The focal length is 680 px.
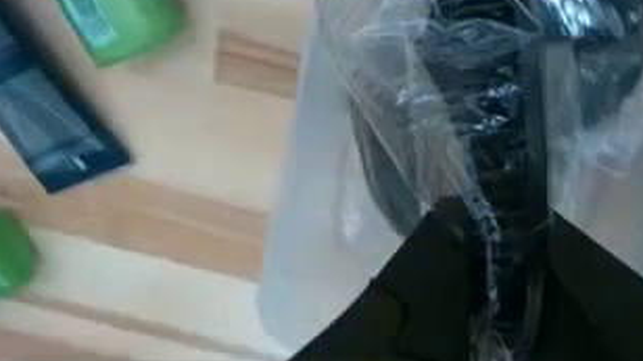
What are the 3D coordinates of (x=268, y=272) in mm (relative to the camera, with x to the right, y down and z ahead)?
(-22, 41, 321)

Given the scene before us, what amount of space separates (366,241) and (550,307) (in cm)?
22.2

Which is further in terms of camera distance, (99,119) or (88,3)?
(99,119)

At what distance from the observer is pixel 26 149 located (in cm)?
31.5

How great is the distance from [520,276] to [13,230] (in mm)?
298

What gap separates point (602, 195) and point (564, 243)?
19.5 cm

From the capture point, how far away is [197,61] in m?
0.290

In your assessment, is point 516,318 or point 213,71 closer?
point 516,318

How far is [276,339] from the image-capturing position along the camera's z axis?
33.5cm

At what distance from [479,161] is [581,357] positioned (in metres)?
0.027

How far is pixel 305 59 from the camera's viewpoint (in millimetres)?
277

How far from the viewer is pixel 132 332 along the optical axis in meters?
0.354

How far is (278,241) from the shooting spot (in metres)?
0.313

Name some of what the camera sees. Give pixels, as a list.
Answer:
- gathered clear wrap (485, 213)

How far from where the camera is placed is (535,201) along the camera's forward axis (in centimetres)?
8.6

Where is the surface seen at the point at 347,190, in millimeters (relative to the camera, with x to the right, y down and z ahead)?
(12, 4, 295)

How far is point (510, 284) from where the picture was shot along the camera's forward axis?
0.090m
